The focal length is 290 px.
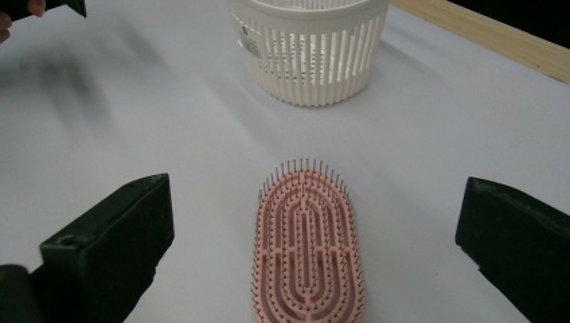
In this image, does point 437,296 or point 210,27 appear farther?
point 210,27

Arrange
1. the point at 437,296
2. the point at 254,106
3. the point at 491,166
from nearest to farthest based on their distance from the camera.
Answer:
the point at 437,296 → the point at 491,166 → the point at 254,106

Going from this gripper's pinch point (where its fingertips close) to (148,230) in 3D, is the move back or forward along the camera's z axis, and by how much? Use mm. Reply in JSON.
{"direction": "back", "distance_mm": 37}

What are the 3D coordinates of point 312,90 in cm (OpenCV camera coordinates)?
(2.6, -6.6, 26.9)

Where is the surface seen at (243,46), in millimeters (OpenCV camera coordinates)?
(-37, -108, 272)

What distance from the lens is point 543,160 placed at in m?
0.232

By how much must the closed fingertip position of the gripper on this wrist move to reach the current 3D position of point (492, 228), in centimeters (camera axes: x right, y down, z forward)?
(4.6, 0.9, -3.6)

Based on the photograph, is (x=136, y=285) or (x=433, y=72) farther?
(x=433, y=72)

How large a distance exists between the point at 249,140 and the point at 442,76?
209 mm

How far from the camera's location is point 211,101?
30.5 centimetres

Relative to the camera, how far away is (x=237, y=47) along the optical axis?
1.166ft

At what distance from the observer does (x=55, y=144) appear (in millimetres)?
288

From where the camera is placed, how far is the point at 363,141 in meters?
0.259

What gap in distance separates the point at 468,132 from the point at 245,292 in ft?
0.750

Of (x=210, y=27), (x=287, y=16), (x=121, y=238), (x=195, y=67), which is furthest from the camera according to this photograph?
(x=210, y=27)

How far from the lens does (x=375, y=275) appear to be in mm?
196

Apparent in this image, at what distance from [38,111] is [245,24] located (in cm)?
25.5

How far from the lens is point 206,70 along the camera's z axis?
33.5cm

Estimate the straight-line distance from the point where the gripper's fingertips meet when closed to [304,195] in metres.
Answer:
0.106

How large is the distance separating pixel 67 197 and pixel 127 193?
230 millimetres

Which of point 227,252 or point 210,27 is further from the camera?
point 210,27

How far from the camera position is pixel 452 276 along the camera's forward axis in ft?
0.628

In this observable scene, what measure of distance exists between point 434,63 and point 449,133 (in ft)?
0.321

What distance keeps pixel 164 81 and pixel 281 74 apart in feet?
0.499

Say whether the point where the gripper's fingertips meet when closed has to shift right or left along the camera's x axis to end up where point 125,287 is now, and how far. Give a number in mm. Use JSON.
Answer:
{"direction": "left", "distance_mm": 45}

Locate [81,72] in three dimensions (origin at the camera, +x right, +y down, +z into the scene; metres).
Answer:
(-0.246, -0.110, 0.352)

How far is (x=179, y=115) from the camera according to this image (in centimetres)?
29.8
